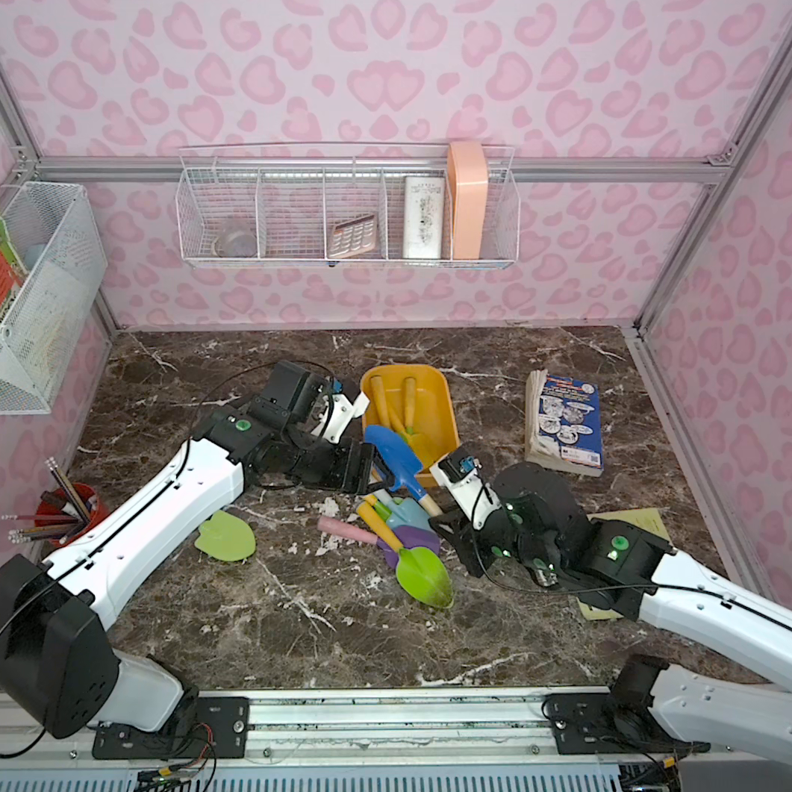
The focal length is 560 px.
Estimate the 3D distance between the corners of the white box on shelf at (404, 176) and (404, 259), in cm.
13.7
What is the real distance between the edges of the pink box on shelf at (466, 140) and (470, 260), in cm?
18.5
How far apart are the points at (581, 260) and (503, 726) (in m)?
0.85
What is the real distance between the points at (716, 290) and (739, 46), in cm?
40.8
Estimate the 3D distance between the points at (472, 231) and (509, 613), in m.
0.60
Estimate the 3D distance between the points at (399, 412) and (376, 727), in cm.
51.2
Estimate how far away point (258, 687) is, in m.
0.79
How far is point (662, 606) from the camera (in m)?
0.50
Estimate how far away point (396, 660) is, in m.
0.81
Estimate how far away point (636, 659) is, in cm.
70.5
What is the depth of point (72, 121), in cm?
92.6
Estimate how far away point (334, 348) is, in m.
1.20
